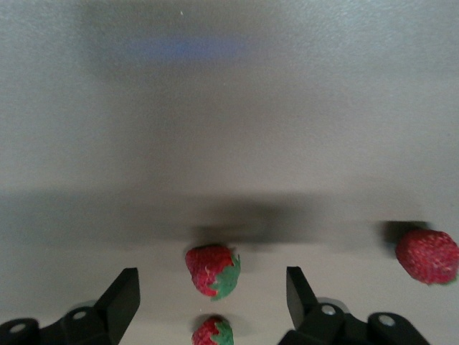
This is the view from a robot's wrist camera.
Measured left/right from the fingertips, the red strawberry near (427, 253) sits 12.1 centimetres right.
